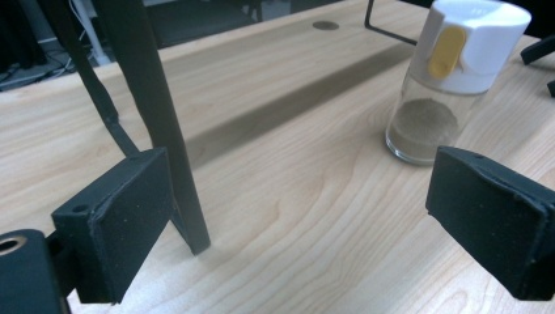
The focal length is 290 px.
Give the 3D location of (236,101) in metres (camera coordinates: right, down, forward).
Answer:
(-0.048, -0.066, 0.332)

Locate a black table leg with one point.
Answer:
(160, 131)

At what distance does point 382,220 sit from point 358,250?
34 mm

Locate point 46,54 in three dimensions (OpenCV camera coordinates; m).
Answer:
(-1.377, -0.616, 1.679)

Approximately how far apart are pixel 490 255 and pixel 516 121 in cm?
32.7

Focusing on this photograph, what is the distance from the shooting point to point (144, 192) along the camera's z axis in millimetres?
77

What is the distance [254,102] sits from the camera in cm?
33.2

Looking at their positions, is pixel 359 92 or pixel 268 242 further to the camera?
pixel 359 92

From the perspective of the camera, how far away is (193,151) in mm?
267

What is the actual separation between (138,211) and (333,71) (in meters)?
0.36

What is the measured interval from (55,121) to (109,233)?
30.3 cm

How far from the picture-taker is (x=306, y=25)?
529 millimetres

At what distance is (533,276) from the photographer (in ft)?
0.21

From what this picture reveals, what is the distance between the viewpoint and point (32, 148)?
0.847 feet

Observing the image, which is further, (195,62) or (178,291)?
(195,62)

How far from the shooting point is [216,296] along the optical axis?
0.17 m

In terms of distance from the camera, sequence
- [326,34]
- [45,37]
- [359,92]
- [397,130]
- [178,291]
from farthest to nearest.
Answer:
[45,37]
[326,34]
[359,92]
[397,130]
[178,291]

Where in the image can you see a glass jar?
(457, 79)

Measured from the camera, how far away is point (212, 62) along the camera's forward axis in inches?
16.02
